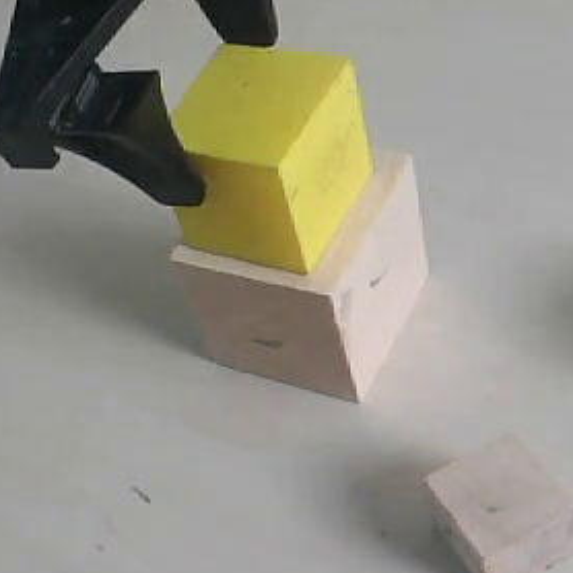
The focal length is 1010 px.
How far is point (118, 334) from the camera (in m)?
0.549
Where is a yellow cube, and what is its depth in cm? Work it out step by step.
Position in the image: (271, 120)
Edges: (262, 265), (282, 50)
Apparent size = sqrt((282 - 262)^2 + (265 - 50)^2) = 216 px
True size ≈ 8.4 cm
Distance = focal length * true size / apparent size = 1010 * 8.4 / 216 = 39.3 cm
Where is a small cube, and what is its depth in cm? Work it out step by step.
Position in the image: (506, 514)
Edges: (450, 542), (562, 484)
Apparent size = sqrt((562 - 450)^2 + (542 - 484)^2) = 126 px
True size ≈ 4.6 cm
Distance = focal length * true size / apparent size = 1010 * 4.6 / 126 = 36.9 cm
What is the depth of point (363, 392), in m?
0.472
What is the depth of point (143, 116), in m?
0.367
